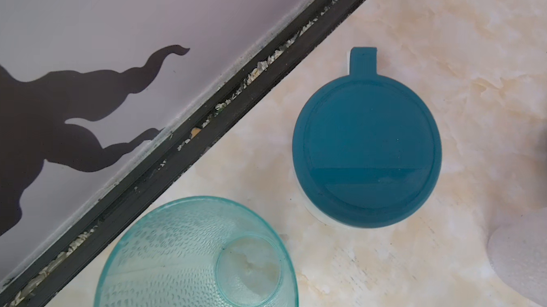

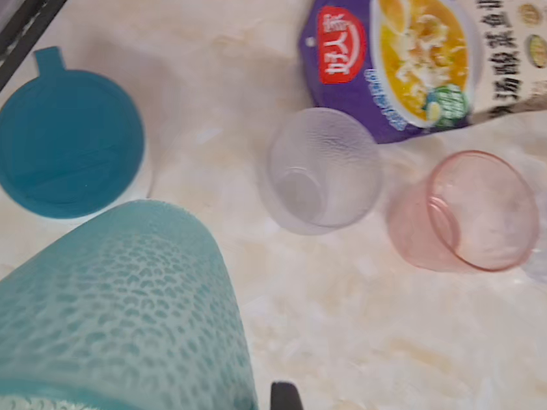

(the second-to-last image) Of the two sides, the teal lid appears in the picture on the right.
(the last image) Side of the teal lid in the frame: left.
